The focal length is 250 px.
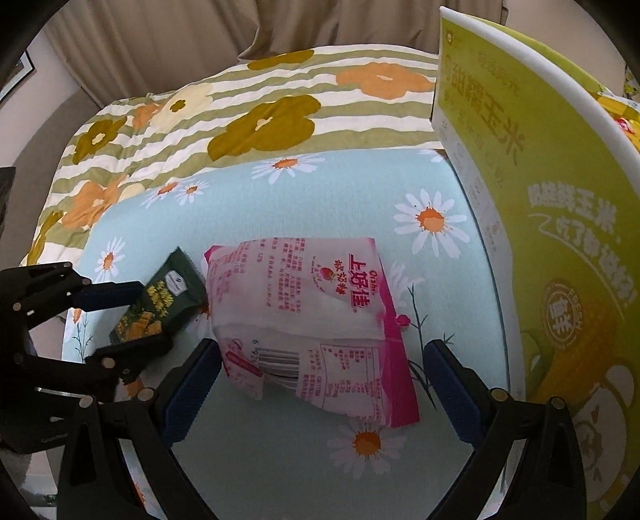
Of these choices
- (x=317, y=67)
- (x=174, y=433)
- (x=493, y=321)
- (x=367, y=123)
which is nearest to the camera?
(x=174, y=433)

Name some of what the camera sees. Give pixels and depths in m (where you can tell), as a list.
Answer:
- tall yellow-green cardboard box [540, 200]
- cloth [280, 200]: 0.172 m

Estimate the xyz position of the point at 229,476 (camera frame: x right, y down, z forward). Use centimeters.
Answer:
(-5.5, 12.0, 10.3)

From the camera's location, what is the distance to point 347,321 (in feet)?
0.349

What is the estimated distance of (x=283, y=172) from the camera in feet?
0.610

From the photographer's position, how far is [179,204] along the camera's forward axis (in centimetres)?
18.7

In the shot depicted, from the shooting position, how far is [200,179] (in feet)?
0.675

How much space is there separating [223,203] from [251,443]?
17.0cm

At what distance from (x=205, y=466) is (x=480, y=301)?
0.199 meters

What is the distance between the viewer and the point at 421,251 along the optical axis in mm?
144

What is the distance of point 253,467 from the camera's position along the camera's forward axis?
0.344ft

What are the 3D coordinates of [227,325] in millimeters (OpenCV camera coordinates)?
(-41, 22, 100)

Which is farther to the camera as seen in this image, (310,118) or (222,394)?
(310,118)

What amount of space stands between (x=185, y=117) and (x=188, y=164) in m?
0.335

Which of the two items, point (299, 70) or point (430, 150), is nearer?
point (430, 150)

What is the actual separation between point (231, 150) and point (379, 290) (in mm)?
510

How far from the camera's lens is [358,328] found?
0.350ft

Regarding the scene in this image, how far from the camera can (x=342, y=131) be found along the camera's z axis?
0.466m
